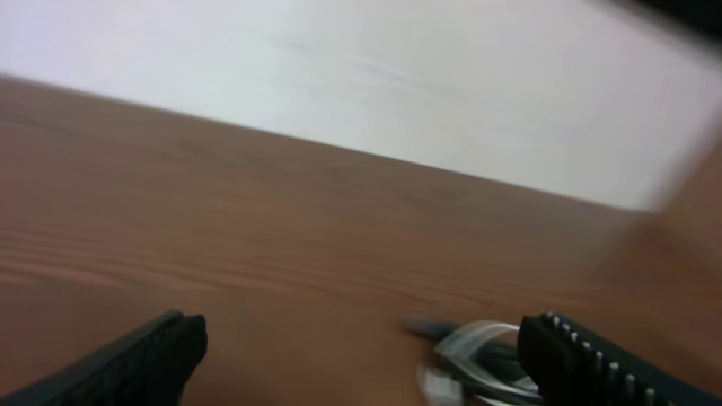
Q: Is the surface at (688, 291) farther from the camera than the surface at (328, 243), or is it the other way around?
A: the surface at (688, 291)
Q: Not the pixel distance, the real one: how far is the surface at (78, 203) from the surface at (688, 291)?
A: 84.5 cm
Q: Depth estimate for the surface at (331, 45), please.
A: 54.5 cm
Q: the surface at (690, 346) or the surface at (78, 203) nearer to camera
A: the surface at (78, 203)
